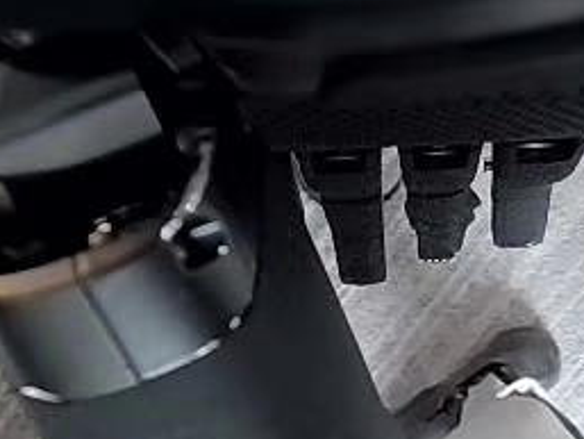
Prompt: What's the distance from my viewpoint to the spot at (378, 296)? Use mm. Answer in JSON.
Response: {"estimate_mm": 550}

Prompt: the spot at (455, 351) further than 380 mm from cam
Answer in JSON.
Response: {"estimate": true}

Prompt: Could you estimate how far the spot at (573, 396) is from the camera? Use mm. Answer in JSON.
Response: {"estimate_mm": 513}

